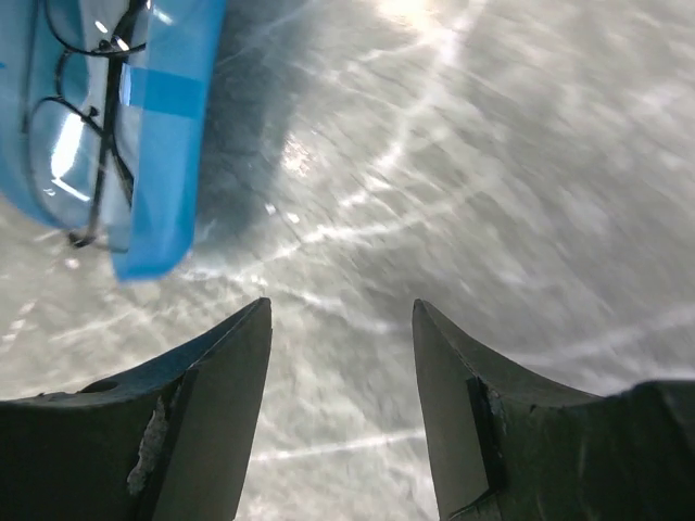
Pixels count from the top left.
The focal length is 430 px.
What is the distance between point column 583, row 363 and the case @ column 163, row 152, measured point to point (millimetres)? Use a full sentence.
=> Taking depth into account, point column 583, row 363 and the case @ column 163, row 152 are 174 millimetres apart.
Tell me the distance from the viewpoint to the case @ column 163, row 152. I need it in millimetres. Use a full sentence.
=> From where the picture was taken, the case @ column 163, row 152 is about 133 millimetres away.
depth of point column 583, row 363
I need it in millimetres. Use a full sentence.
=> The range from the camera to point column 583, row 363 is 171 millimetres.
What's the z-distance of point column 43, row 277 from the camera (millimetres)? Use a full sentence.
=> The estimated depth of point column 43, row 277 from the camera is 232 millimetres.
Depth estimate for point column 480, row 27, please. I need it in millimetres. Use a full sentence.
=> By my estimate, point column 480, row 27 is 139 millimetres from the camera.
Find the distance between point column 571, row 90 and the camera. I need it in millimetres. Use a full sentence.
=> Point column 571, row 90 sits 139 millimetres from the camera.
